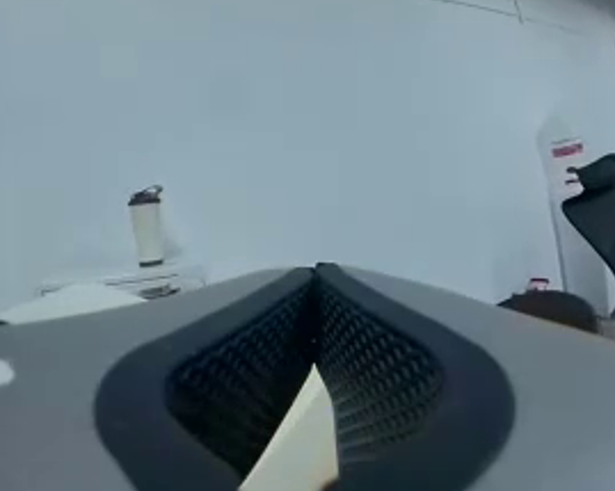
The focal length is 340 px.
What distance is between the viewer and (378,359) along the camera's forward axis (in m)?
0.09

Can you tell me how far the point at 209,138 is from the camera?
115.8 centimetres

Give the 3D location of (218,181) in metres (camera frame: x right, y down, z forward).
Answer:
(-0.311, -0.209, 1.187)

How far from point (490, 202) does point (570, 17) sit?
7.831 ft

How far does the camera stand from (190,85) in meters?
1.11

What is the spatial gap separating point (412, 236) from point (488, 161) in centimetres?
67.9

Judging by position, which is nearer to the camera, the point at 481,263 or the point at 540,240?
the point at 481,263

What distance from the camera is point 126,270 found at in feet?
3.04

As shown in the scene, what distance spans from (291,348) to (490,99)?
212.2 centimetres

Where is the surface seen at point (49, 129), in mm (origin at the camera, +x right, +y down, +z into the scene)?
(-850, -306, 949)

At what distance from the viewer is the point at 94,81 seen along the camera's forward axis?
0.98m

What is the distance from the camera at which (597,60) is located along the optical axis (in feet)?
8.03

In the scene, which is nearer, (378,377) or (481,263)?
(378,377)

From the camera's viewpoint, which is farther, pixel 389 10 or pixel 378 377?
pixel 389 10

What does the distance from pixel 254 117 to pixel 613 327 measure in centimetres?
243.9

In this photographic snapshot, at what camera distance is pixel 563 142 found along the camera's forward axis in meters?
1.83

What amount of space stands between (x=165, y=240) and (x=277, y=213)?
0.40m

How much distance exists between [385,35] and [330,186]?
32.28 inches

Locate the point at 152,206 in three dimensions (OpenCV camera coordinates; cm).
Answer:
(-42.5, -8.6, 92.5)

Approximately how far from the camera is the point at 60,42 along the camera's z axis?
91.0 centimetres

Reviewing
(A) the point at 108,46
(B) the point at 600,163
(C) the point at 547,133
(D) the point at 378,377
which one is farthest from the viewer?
(C) the point at 547,133

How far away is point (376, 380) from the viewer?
0.09m

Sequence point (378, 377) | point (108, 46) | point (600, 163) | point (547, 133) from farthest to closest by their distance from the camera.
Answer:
point (547, 133), point (600, 163), point (108, 46), point (378, 377)
